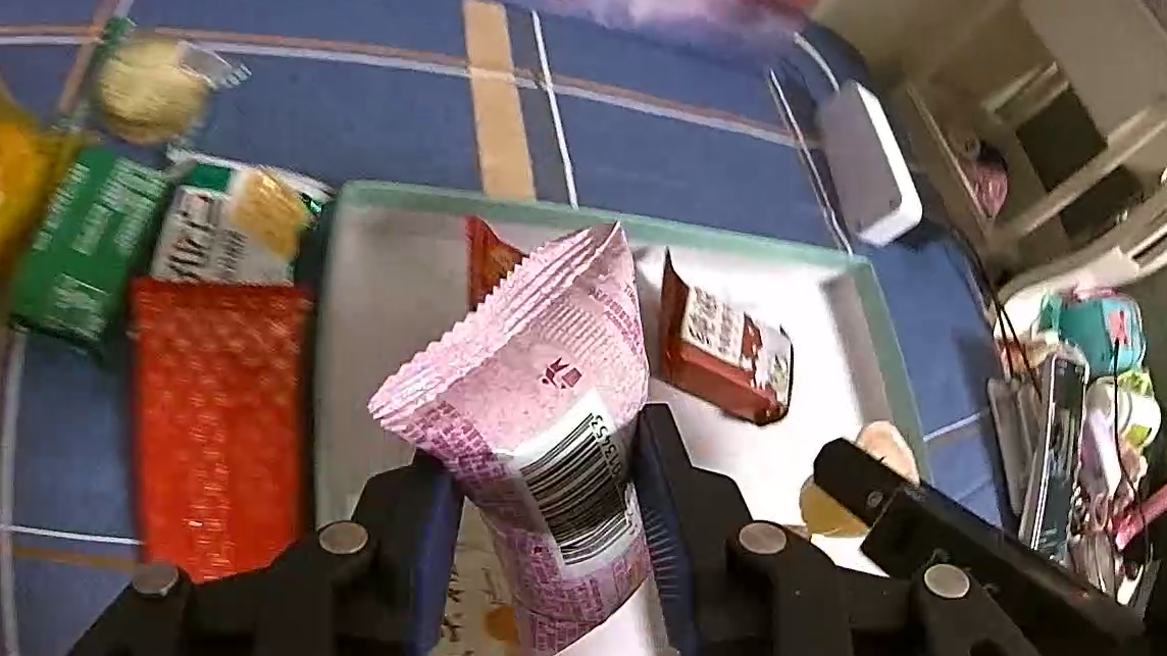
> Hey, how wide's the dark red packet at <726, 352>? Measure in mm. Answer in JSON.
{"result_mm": 45}
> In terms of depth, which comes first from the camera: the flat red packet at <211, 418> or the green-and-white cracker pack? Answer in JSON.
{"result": "flat red packet"}
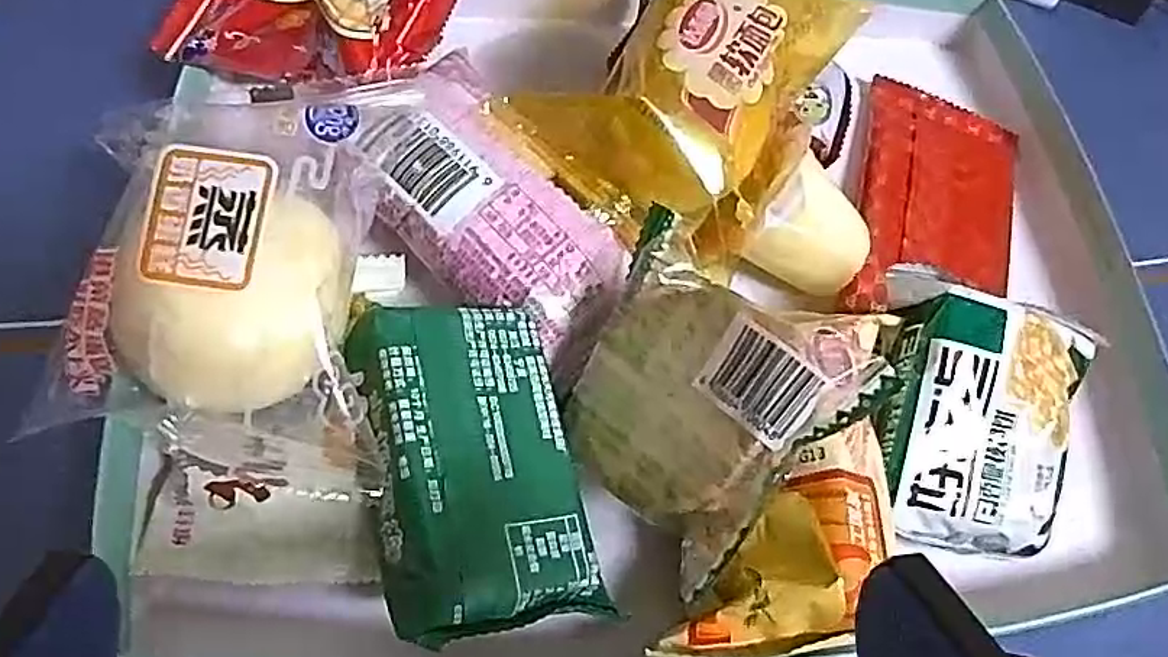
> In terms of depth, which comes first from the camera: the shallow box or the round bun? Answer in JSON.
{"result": "round bun"}
